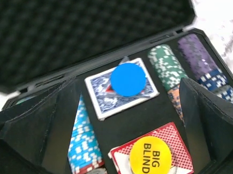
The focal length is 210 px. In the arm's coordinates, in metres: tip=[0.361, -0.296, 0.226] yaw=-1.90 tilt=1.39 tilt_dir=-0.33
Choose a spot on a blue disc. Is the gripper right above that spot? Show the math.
Blue disc: pixel (128, 80)
Where the gripper would land: (132, 126)
Error right in the picture ~ -0.006 m
Error up in the picture ~ 0.058 m
Picture right, in the arm's axes = (cos(yaw), sin(yaw)) = (cos(-1.90), sin(-1.90)) = (-0.323, -0.946)
Picture up, in the arm's axes = (-sin(yaw), cos(yaw)) = (0.946, -0.323)
Move = error right * picture right + error up * picture up = -0.006 * (-0.323, -0.946) + 0.058 * (0.946, -0.323) = (0.057, -0.013) m
Target = tip + move = (0.361, -0.296) + (0.057, -0.013) = (0.418, -0.309) m
Distance to move = sqrt(0.057**2 + (-0.013)**2) = 0.058 m
Lined up (within 0.02 m)? 0.058 >= 0.02, so no
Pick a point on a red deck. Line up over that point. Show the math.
Red deck: pixel (180, 139)
Where the gripper would land: (132, 126)
Error right in the picture ~ 0.062 m
Error up in the picture ~ -0.018 m
Picture right, in the arm's axes = (cos(yaw), sin(yaw)) = (cos(-1.90), sin(-1.90)) = (-0.323, -0.946)
Picture up, in the arm's axes = (-sin(yaw), cos(yaw)) = (0.946, -0.323)
Move = error right * picture right + error up * picture up = 0.062 * (-0.323, -0.946) + (-0.018) * (0.946, -0.323) = (-0.037, -0.053) m
Target = tip + move = (0.361, -0.296) + (-0.037, -0.053) = (0.324, -0.349) m
Distance to move = sqrt((-0.037)**2 + (-0.053)**2) = 0.065 m
Already lined up (within 0.02 m)? 0.065 >= 0.02, so no
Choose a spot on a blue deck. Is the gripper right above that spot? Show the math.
Blue deck: pixel (106, 99)
Where the gripper would land: (132, 126)
Error right in the picture ~ -0.037 m
Error up in the picture ~ 0.035 m
Picture right, in the arm's axes = (cos(yaw), sin(yaw)) = (cos(-1.90), sin(-1.90)) = (-0.323, -0.946)
Picture up, in the arm's axes = (-sin(yaw), cos(yaw)) = (0.946, -0.323)
Move = error right * picture right + error up * picture up = -0.037 * (-0.323, -0.946) + 0.035 * (0.946, -0.323) = (0.045, 0.024) m
Target = tip + move = (0.361, -0.296) + (0.045, 0.024) = (0.406, -0.272) m
Distance to move = sqrt(0.045**2 + 0.024**2) = 0.051 m
Lined up (within 0.02 m)? 0.051 >= 0.02, so no
